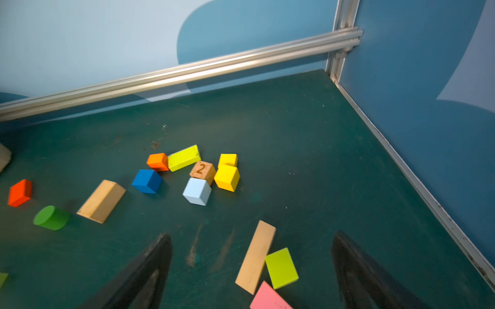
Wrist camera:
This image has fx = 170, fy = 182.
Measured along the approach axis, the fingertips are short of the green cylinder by 14.2 centimetres.
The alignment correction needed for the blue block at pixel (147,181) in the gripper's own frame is 17.4 centimetres to the left and 9.5 centimetres down.
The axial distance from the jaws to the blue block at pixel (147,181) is 17.8 centimetres.
